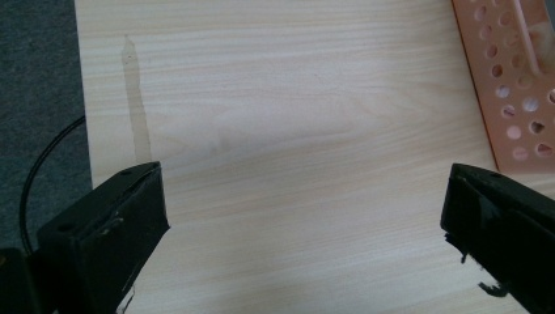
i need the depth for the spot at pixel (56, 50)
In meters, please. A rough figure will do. Somewhere near 0.83 m.
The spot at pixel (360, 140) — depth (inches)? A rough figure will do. Roughly 8 in from the viewpoint.
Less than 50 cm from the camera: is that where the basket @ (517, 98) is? yep
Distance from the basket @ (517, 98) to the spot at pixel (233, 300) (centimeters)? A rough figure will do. Estimated: 23 cm.
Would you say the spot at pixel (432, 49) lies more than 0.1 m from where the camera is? yep
